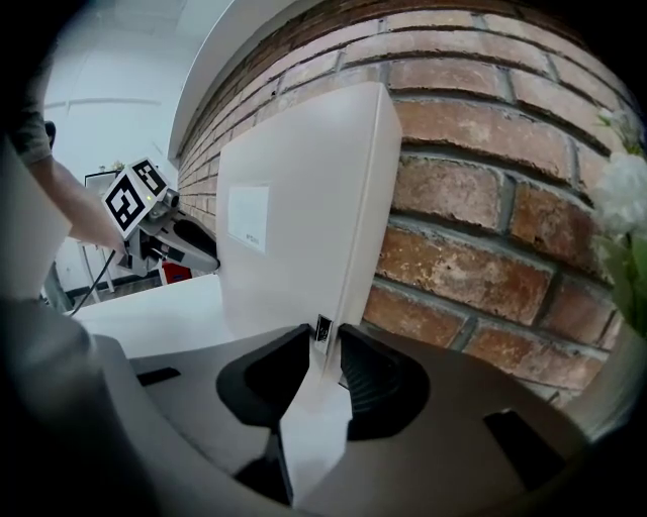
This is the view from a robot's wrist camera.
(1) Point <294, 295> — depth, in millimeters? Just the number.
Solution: 117
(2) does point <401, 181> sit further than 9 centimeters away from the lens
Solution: yes
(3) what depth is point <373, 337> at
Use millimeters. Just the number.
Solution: 81
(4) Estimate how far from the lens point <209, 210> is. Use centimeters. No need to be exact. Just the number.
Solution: 43
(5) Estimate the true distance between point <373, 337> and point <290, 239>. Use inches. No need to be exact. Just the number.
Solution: 3
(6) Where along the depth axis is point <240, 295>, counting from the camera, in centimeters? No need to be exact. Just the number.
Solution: 17
